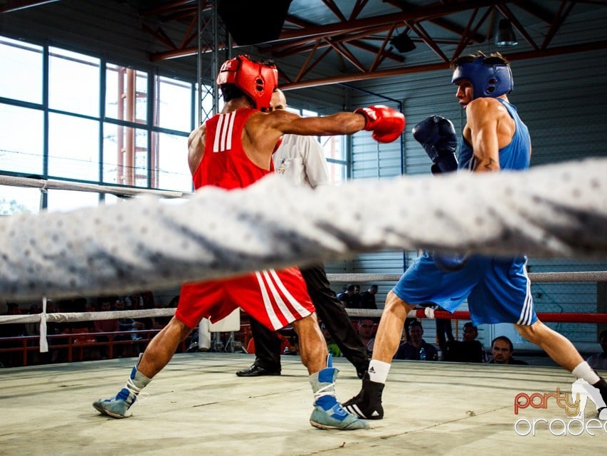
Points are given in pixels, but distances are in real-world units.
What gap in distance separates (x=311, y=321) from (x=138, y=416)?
0.76 meters

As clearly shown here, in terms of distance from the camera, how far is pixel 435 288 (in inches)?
95.8

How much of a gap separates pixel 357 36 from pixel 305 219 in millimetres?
12863

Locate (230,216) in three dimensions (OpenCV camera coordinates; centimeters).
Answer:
(-6, -1, 63)

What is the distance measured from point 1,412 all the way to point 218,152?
4.46 ft

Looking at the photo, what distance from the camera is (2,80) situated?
395 inches

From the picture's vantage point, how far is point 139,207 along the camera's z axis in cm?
66

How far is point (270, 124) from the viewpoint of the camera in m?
2.24

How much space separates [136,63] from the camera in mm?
11911

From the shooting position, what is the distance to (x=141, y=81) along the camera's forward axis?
12052 mm

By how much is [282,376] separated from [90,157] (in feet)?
26.4

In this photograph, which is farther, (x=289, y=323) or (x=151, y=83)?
(x=151, y=83)

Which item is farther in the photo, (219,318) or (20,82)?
(20,82)

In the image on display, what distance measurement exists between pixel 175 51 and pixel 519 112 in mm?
6605

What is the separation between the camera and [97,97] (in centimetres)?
1109

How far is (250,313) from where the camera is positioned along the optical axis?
2217 mm

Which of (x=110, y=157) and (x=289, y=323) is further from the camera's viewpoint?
(x=110, y=157)

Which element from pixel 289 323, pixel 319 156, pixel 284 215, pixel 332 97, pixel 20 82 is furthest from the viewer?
pixel 332 97

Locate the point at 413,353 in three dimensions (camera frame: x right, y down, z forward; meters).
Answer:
(0.94, 1.07, 6.06)

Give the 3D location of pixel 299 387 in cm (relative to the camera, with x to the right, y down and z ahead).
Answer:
(-2, 74, 330)

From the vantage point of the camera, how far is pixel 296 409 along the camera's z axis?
2687 mm

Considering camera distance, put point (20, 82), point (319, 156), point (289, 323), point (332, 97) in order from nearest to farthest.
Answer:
point (289, 323), point (319, 156), point (20, 82), point (332, 97)

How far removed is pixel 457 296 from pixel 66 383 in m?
2.13
